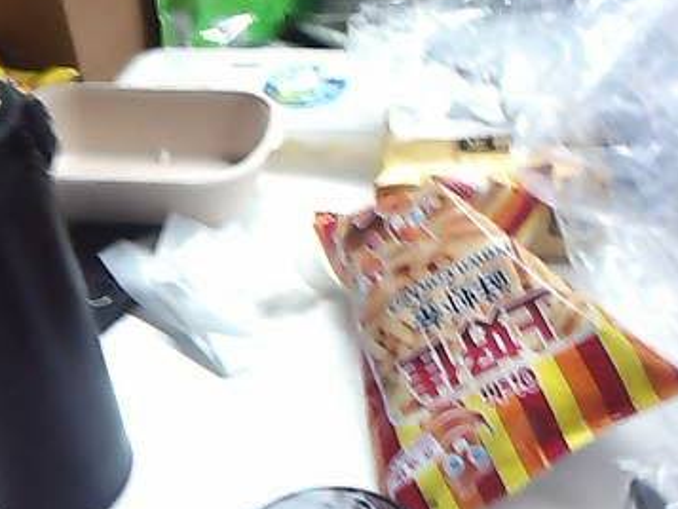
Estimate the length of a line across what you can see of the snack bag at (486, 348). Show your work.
Physical size ~ 15.3 cm
Opposite edges: (392, 192), (554, 462)
Size in pixels = sqrt((554 - 392)**2 + (462 - 192)**2) = 315 px
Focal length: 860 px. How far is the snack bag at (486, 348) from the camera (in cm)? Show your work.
Depth = focal length * physical size / size in pixels = 860 * 15.3 / 315 = 41.8 cm
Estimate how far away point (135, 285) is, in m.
0.496
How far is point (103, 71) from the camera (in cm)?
67.5
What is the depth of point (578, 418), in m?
0.375
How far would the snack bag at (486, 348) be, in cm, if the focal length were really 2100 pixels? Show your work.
Depth = focal length * physical size / size in pixels = 2100 * 15.3 / 315 = 102.0 cm
